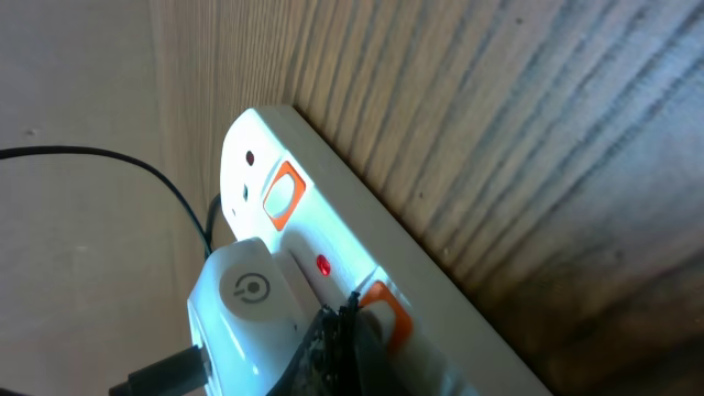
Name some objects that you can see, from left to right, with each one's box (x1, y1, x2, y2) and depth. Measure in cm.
- black cable: [0, 145, 212, 256]; 36.9 cm
- black cable: [205, 194, 221, 258]; 28.8 cm
- white power strip: [220, 106, 550, 395]; 12.6 cm

